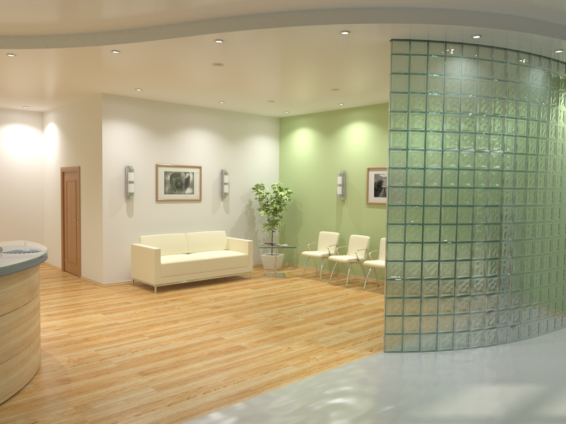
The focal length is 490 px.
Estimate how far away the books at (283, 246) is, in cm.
976.7
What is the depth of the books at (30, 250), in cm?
476.5
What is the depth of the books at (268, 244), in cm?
983.8
